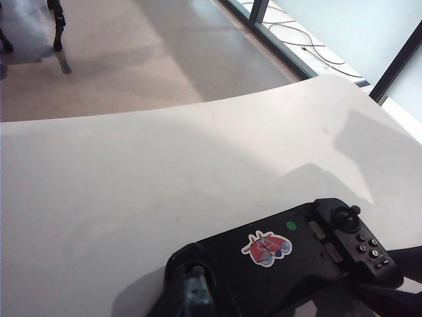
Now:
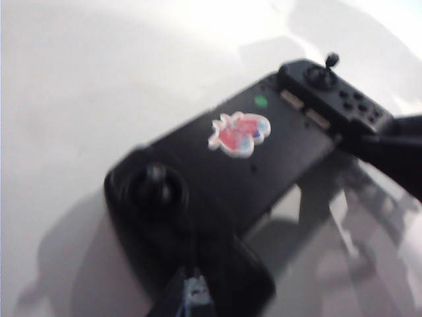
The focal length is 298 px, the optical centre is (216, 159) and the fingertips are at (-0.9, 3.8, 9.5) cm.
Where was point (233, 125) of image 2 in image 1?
[263, 241]
